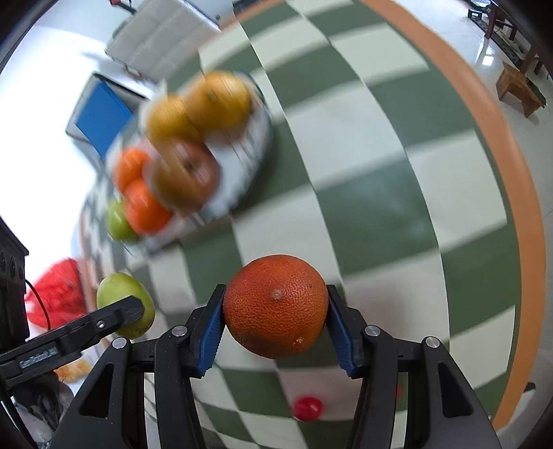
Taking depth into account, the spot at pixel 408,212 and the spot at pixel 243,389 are 24 centimeters apart.
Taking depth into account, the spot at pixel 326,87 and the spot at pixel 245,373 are 29 centimeters apart.
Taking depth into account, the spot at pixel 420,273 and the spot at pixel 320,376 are 12 centimeters apart.
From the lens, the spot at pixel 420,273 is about 13 centimeters away.
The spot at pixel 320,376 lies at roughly 16 centimeters from the camera.
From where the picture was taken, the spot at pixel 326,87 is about 15 centimeters away.
